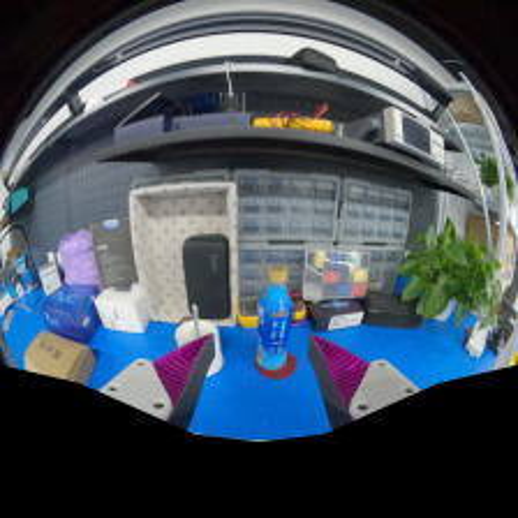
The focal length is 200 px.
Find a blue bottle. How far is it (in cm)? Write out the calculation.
Location: (276, 306)
Edges: (259, 317), (289, 318)
Span in the image = √((289 - 259)² + (318 - 317)²) = 30 px
Physical span ≈ 5.0 cm
Distance from the camera = focal length · physical span / span in the image = 200 · 5.0 / 30 = 33.3 cm
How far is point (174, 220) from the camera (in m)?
0.48
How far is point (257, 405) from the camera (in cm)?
28.4
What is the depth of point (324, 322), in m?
0.47
